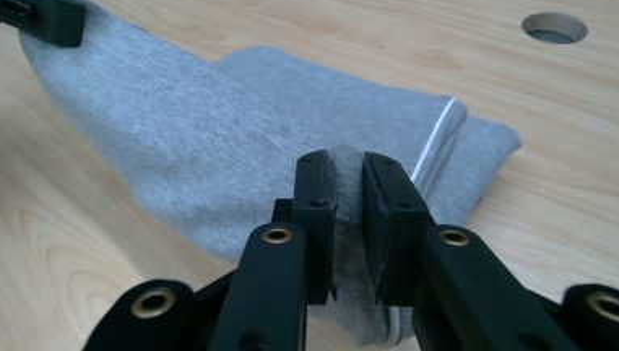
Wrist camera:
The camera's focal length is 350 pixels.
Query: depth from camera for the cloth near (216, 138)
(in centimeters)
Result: 14.0 cm
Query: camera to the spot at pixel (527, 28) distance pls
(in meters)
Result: 0.307 m
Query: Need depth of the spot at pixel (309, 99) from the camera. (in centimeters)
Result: 23.3 cm
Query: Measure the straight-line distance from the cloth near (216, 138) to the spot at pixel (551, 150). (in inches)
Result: 8.1 in
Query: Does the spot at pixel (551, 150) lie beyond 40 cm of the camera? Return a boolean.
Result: false
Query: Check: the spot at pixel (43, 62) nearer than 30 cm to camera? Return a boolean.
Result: true
